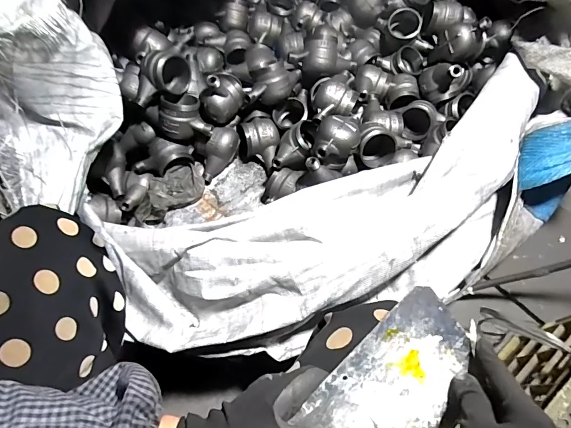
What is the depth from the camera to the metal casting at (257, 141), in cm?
82.0
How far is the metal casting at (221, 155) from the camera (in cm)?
80.6
